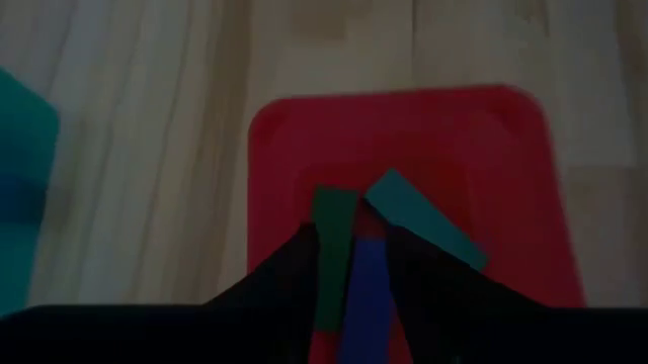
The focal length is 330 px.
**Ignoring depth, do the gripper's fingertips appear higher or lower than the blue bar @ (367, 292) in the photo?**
higher

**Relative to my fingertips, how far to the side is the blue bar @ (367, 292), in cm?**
1.1 centimeters right

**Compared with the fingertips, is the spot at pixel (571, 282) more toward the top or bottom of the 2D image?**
bottom

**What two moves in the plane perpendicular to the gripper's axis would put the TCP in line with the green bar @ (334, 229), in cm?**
0.6 centimeters left, 2.9 centimeters down

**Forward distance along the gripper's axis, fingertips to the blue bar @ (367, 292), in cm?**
4.4 centimeters

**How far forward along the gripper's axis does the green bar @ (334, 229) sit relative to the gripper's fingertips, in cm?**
6.4 centimeters

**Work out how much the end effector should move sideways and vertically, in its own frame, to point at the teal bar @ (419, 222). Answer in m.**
0.041 meters right, 0.025 meters down

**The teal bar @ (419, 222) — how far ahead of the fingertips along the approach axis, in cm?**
6.5 centimeters

